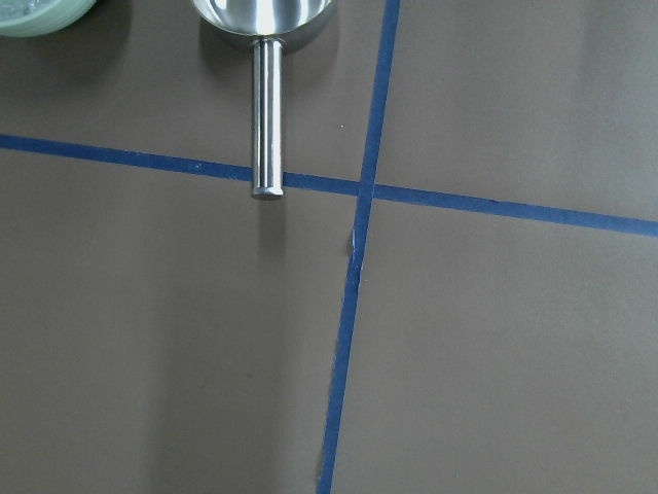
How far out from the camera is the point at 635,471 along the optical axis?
0.320 m

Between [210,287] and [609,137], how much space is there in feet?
0.957

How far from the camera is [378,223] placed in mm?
327

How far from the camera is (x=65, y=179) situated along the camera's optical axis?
335 mm

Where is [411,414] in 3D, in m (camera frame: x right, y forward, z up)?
(0.056, 0.325, -0.115)

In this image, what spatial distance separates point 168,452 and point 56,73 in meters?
0.278

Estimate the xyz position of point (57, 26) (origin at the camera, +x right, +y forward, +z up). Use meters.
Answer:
(-0.172, 0.297, 0.138)

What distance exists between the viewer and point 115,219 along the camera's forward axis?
33.4 centimetres

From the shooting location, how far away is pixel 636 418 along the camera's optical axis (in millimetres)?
321

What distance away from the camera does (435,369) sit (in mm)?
325

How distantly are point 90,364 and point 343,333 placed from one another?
0.179 metres

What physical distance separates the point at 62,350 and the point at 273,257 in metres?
0.164

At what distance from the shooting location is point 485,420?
32.4 cm

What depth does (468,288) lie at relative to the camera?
325 mm

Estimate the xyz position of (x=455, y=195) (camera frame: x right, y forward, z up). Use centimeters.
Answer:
(8.6, 32.5, 3.4)

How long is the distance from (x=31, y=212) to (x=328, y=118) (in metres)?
0.220

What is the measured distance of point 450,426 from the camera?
0.325 meters

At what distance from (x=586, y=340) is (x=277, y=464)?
0.748 feet
